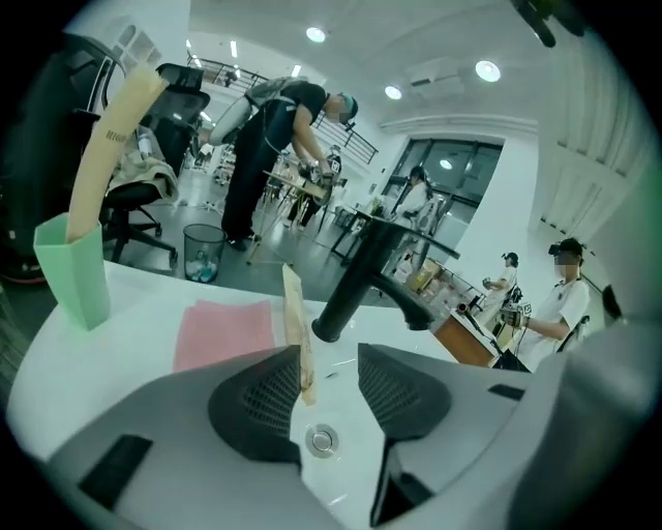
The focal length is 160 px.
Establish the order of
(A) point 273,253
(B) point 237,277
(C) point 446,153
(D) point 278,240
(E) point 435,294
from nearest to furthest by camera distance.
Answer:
(B) point 237,277 < (A) point 273,253 < (D) point 278,240 < (E) point 435,294 < (C) point 446,153

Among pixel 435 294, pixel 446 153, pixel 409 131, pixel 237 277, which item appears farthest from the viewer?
pixel 409 131

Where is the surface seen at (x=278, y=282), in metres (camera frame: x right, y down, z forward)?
(-0.385, 0.124, 1.158)

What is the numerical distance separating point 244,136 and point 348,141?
593.1 cm

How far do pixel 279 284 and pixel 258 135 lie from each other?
1.076 meters

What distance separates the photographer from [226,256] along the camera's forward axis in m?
1.091

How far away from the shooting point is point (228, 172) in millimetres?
3774

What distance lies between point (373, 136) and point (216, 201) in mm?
6490

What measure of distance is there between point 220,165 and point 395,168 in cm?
616.7

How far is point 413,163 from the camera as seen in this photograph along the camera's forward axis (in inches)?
180.12

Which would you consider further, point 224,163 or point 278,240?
point 224,163

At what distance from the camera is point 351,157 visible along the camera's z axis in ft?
17.929

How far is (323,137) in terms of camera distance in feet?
15.617

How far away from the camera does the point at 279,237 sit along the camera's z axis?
6.590 feet

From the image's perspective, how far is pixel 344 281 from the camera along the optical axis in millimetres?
209

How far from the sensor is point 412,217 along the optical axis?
1.556 meters

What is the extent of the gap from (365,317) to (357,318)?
0.090 ft

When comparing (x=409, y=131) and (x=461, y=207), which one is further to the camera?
(x=409, y=131)

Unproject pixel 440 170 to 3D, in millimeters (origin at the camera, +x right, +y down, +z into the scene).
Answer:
(3392, -2935, 3774)

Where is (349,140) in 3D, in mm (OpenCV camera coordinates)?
(762, -4864, 5086)

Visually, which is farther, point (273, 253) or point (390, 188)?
point (390, 188)

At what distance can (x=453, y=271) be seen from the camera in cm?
284.3

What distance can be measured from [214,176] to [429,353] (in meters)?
6.081
